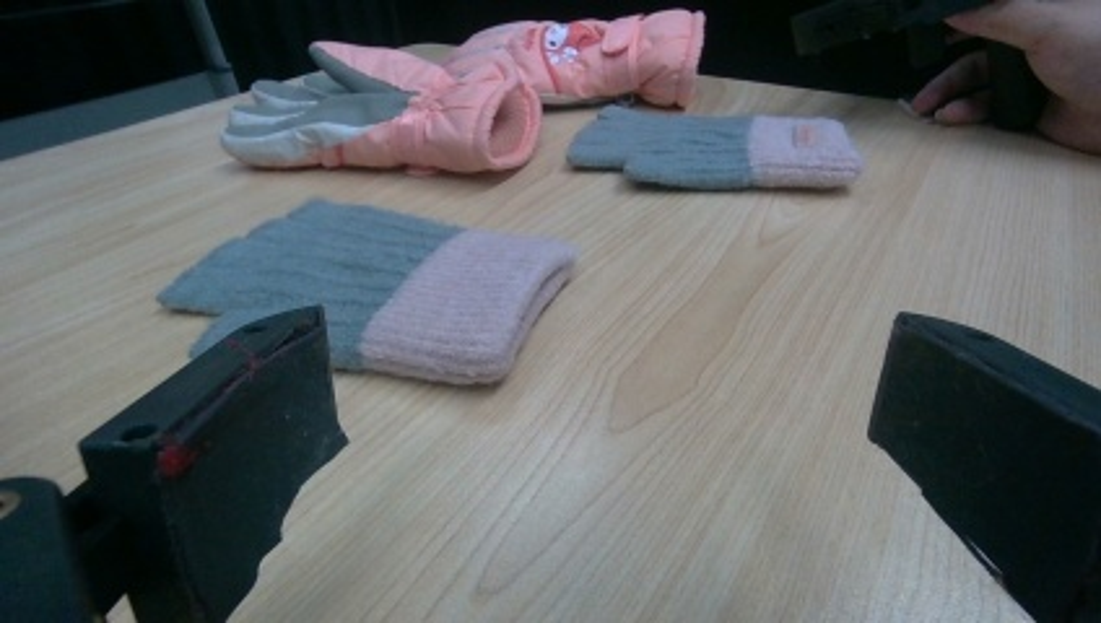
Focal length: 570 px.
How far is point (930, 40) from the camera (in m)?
0.33
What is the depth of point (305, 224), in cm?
26.5
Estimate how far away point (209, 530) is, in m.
0.06
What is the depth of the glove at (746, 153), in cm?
29.9
